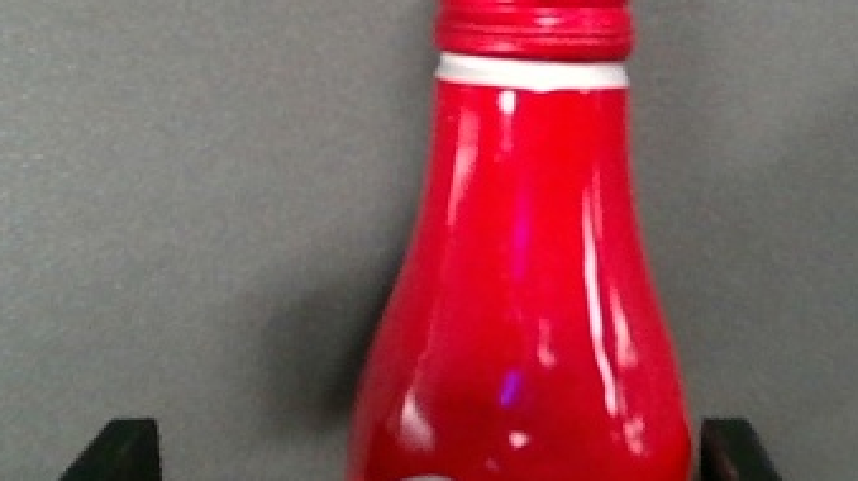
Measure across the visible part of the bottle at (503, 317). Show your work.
Real span ≈ 3.9 cm
Endpoints: (383, 317), (661, 317)
Span in pixels = 661 - 383 = 278 px
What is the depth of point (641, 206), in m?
0.166
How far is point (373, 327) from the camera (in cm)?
16.7
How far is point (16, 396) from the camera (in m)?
0.166
